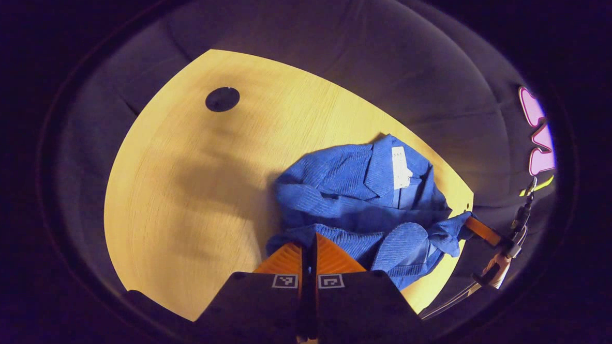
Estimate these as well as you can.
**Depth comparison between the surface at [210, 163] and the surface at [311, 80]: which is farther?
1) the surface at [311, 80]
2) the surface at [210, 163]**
1) the surface at [311, 80]

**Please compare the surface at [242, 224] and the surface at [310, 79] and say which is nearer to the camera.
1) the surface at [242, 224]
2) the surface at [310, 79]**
1) the surface at [242, 224]

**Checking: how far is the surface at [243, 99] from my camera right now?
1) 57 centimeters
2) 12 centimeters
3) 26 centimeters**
3) 26 centimeters

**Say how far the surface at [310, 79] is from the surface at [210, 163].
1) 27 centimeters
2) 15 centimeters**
1) 27 centimeters

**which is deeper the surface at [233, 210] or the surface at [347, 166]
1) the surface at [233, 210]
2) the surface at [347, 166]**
2) the surface at [347, 166]

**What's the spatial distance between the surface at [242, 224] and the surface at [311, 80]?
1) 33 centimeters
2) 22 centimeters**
1) 33 centimeters

